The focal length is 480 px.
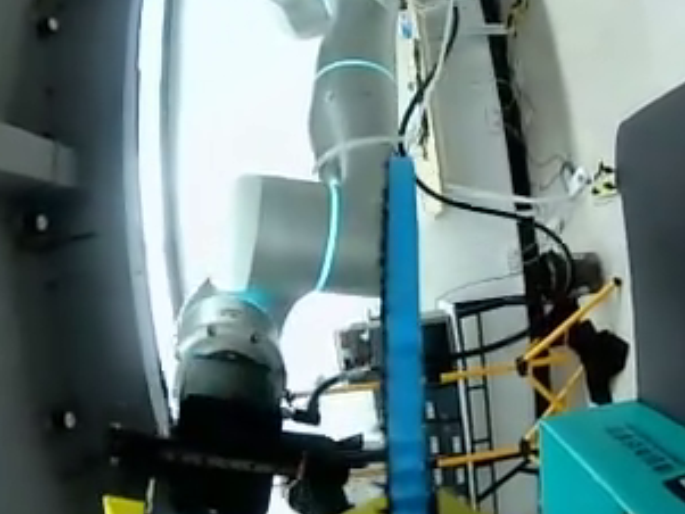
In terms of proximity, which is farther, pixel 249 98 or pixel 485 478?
pixel 249 98

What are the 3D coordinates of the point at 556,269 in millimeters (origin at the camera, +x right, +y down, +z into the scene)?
(1031, 42, 2164)

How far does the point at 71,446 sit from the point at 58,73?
2.685m

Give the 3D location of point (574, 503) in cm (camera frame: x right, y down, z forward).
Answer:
(34.3, 36.6, 58.7)

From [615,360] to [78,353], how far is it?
329.9 centimetres

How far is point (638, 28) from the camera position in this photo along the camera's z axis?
1.464 metres

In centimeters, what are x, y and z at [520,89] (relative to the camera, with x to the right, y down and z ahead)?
(115.4, -116.8, 295.9)

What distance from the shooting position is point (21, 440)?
233.8 centimetres

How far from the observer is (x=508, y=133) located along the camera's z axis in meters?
3.087

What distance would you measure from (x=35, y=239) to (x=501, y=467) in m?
3.607

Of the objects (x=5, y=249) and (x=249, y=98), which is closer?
(x=5, y=249)

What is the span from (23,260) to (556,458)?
325.5 cm

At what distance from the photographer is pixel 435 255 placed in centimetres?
304.3

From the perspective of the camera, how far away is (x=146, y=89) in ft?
9.615

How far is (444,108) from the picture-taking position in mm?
3115

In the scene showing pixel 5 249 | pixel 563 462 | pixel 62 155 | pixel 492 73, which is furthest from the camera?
pixel 492 73

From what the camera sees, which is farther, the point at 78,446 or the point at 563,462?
the point at 78,446

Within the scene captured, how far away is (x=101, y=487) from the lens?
2.883 meters

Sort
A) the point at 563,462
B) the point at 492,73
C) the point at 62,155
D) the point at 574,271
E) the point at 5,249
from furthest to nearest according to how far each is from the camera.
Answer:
the point at 492,73 > the point at 62,155 > the point at 5,249 > the point at 574,271 > the point at 563,462

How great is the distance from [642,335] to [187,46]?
11.710 feet

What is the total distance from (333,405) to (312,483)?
282.9 centimetres

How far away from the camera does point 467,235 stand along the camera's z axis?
3038 millimetres

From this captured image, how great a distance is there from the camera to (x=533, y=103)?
2762 millimetres
